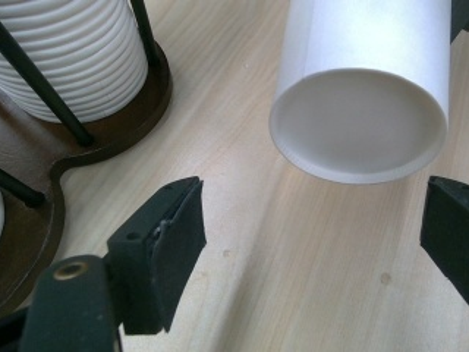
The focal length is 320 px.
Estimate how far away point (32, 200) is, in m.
0.15
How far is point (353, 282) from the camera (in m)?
0.17
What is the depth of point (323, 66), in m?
0.08
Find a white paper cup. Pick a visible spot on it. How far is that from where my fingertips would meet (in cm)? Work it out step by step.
Where the fingertips would meet: at (308, 197), depth ≈ 11.4 cm
White paper cup: at (359, 112), depth ≈ 9.4 cm
Ahead = object depth - fingertip depth = 9.4 - 11.4 = -2.0 cm
Right of the fingertips ≈ 1.3 cm
Down from the fingertips ≈ -2.6 cm
Distance = √(ahead² + right² + down²) = √((-2.0)² + 1.3² + (-2.6)²) = 3.5 cm
